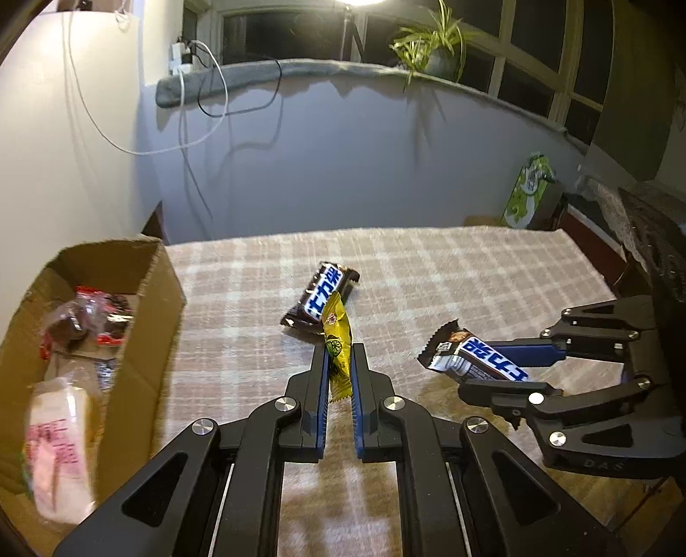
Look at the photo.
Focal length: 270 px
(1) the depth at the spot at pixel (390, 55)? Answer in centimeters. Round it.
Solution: 66 cm
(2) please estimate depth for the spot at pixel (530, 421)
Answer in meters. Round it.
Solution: 0.09 m
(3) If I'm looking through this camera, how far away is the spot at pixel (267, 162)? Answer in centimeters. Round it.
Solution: 61 cm
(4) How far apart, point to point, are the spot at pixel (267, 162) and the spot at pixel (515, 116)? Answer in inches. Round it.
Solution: 30 in
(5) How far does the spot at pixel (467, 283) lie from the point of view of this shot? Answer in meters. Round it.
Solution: 0.26 m
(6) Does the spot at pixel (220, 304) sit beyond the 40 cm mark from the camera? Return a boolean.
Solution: False
